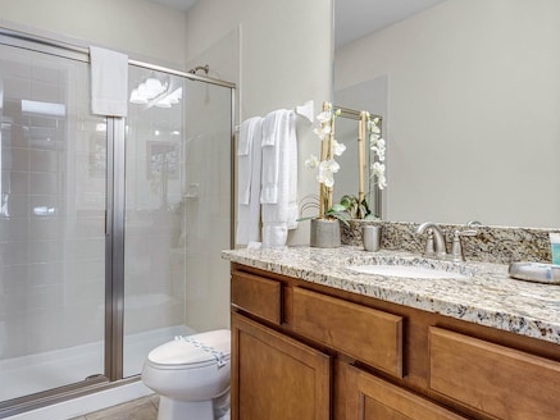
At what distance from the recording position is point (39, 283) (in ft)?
8.49

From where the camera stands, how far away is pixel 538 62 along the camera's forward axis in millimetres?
1063

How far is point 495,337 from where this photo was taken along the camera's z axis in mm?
621

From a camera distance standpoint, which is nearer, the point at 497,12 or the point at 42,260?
the point at 497,12

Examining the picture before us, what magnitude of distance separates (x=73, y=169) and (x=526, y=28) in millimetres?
2636

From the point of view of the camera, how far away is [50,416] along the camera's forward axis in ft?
6.49

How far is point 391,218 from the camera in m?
1.52

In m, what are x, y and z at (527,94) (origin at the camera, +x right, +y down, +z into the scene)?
(0.76, -0.36, 1.09)

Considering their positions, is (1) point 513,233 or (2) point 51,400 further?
(2) point 51,400

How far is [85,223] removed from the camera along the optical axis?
8.78 feet

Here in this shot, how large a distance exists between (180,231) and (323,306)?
7.16ft

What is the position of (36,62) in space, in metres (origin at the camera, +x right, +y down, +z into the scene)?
(-1.52, -0.94, 2.52)

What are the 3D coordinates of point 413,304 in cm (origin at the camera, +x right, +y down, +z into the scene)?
(28, 19, 75)

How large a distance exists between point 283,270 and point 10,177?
2.17 meters

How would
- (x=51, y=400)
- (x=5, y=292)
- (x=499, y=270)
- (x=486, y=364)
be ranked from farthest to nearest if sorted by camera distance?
(x=5, y=292) → (x=51, y=400) → (x=499, y=270) → (x=486, y=364)

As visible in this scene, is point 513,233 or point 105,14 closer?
point 513,233

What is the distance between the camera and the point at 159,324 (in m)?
2.87

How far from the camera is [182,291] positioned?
3014 millimetres

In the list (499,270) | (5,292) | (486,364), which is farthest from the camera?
(5,292)

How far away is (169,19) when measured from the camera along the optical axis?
3.11 m

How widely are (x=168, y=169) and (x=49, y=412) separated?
1.63 metres

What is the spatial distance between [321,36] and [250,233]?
1072mm

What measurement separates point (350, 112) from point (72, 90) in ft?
6.41
